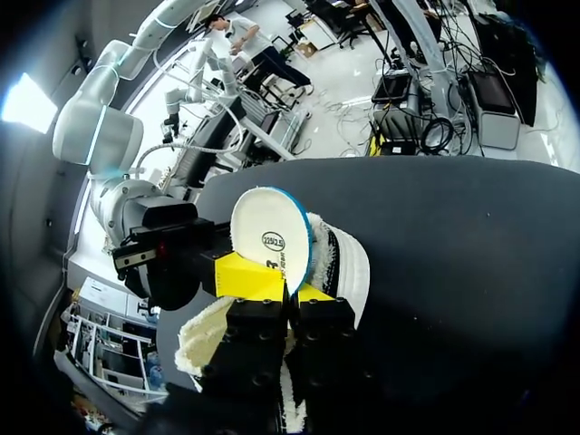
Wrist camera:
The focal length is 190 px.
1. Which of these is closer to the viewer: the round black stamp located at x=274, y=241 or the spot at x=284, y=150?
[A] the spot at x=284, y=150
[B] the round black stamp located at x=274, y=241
B
